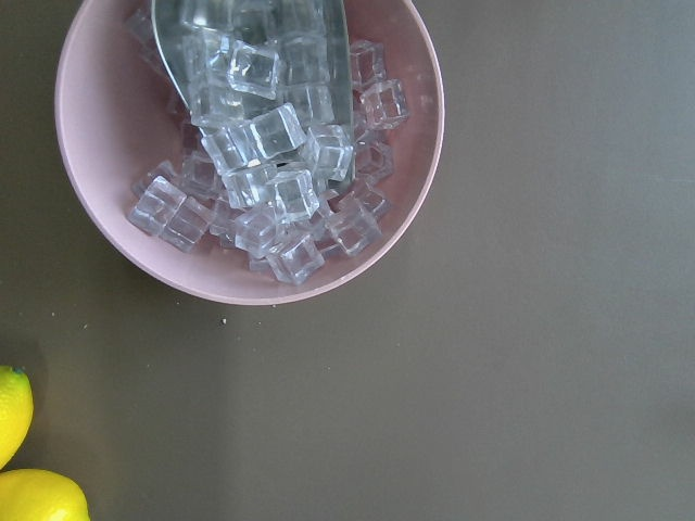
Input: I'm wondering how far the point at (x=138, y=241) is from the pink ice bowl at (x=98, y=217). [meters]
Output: ~0.024 m
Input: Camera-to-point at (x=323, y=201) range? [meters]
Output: Its depth is about 0.284 m.
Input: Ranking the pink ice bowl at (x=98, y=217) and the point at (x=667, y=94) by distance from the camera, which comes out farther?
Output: It's the point at (x=667, y=94).
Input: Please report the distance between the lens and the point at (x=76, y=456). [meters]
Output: Looks like 0.368 m.
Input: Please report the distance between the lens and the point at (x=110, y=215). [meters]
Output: About 0.270 m.
